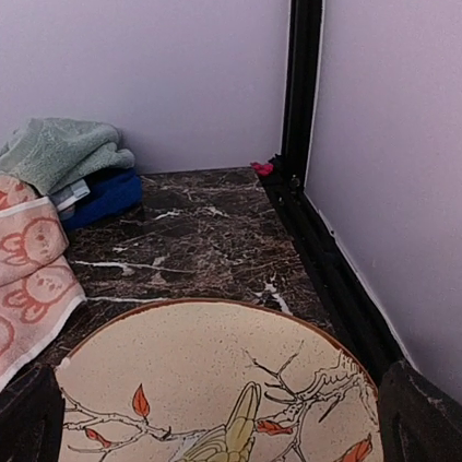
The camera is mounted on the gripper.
How far to go forward till I'm level with the blue towel at (116,189), in centimeters? Roughly is fine. Number only.
Answer:
27
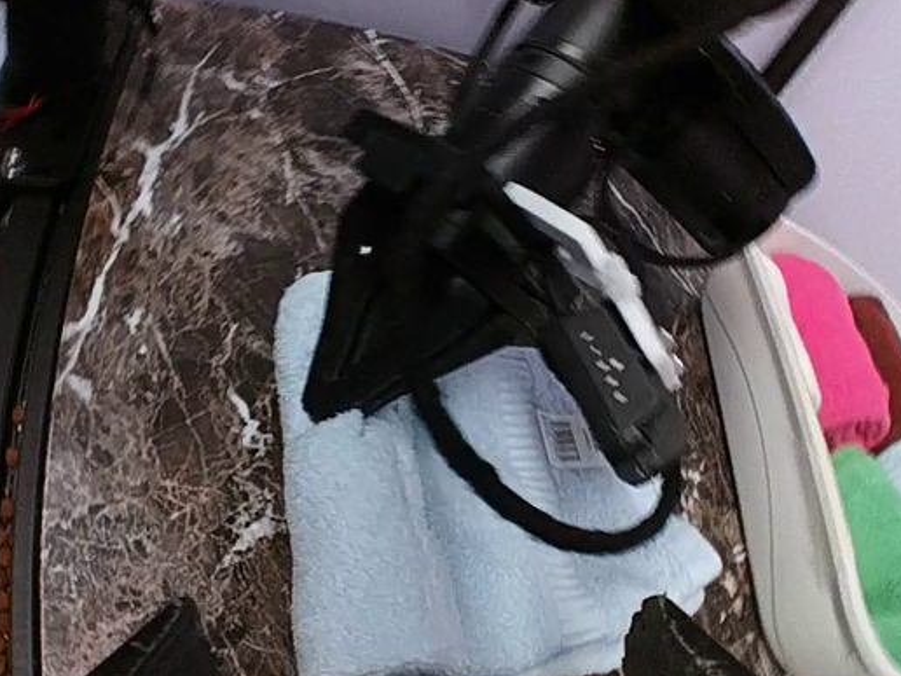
How far to go forward till I'm level with the sewn label at (570,444), in centimeters? Roughly is fine. Number only.
Answer:
17
